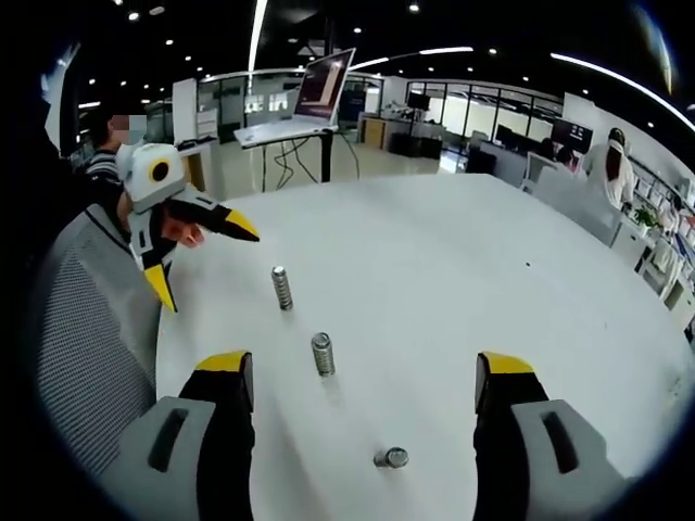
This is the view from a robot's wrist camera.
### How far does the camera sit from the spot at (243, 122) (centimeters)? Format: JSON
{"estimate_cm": 429.6}

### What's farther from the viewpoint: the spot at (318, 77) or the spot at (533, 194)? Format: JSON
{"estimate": "spot at (533, 194)"}

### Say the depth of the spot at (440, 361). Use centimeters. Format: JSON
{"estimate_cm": 20.5}

